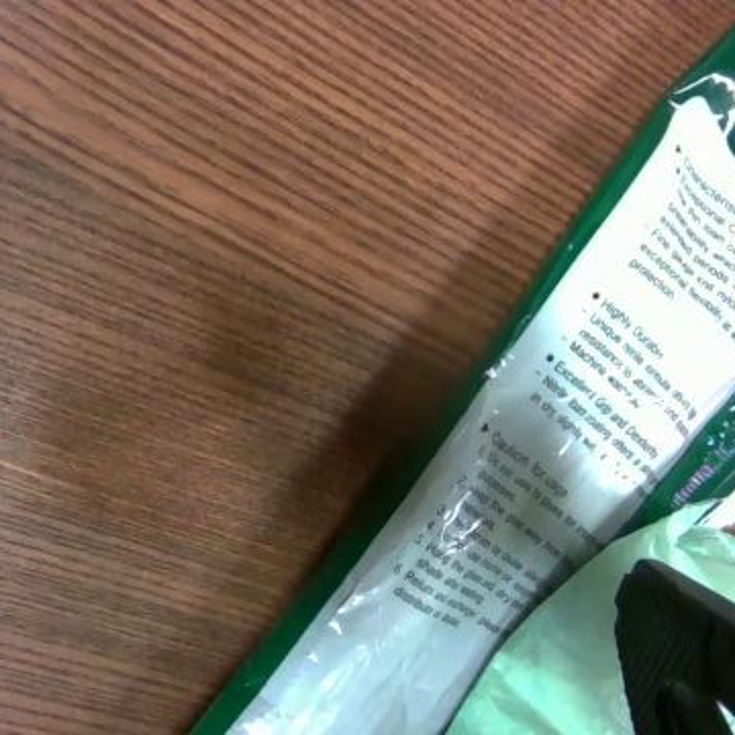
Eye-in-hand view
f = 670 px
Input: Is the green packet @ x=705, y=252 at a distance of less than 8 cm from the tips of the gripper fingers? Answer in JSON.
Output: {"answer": false}
